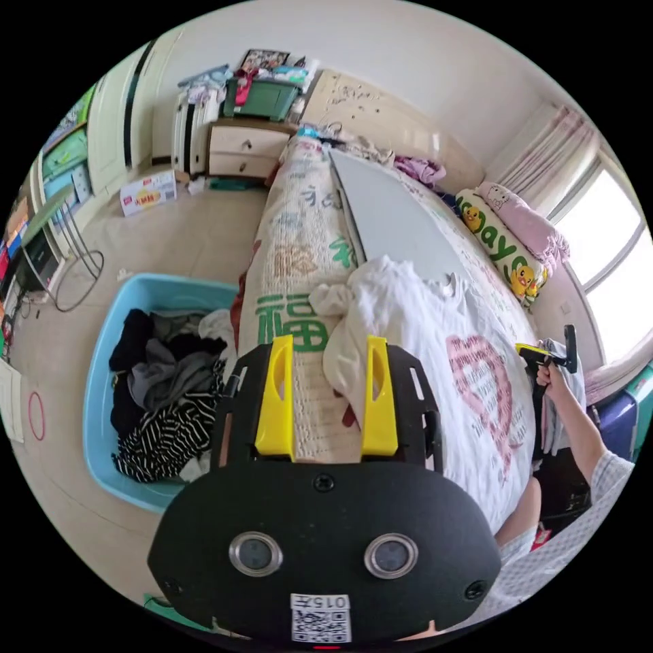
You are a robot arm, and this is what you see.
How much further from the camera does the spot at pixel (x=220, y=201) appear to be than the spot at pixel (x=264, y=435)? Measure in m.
1.005

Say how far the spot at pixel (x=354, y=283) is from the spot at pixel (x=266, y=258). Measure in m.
0.175

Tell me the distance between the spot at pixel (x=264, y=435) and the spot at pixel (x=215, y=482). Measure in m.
0.026

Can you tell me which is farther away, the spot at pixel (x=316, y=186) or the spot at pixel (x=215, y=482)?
spot at pixel (x=316, y=186)

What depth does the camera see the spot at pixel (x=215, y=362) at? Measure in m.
0.528

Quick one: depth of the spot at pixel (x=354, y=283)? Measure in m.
0.309

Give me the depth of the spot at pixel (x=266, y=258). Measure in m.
0.339

